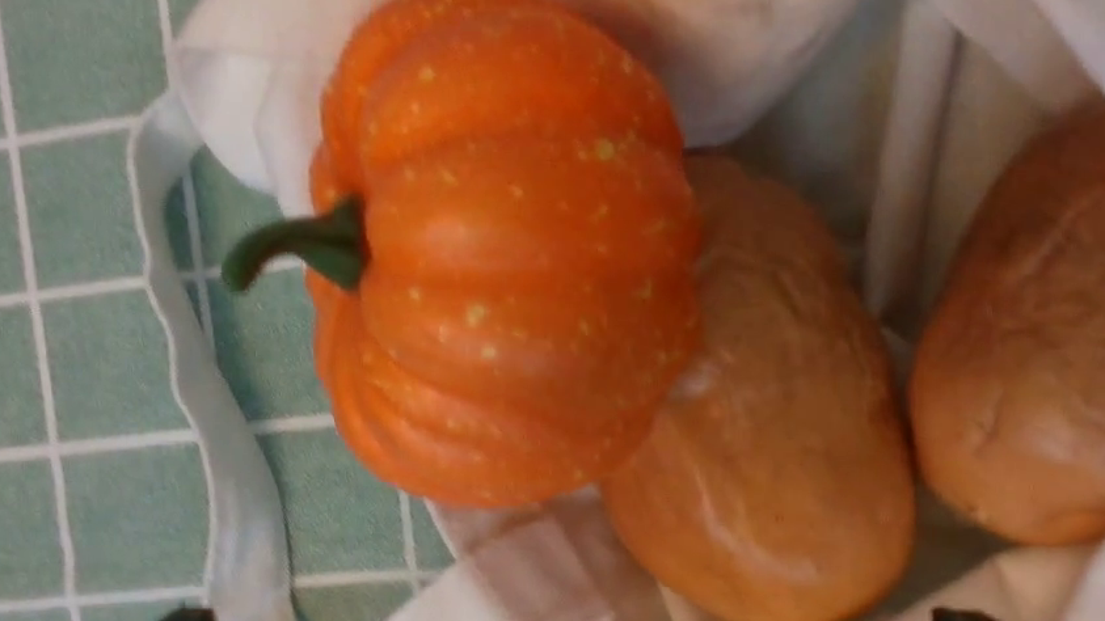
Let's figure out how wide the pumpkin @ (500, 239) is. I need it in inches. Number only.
3.0
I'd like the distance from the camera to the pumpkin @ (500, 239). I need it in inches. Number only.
6.8
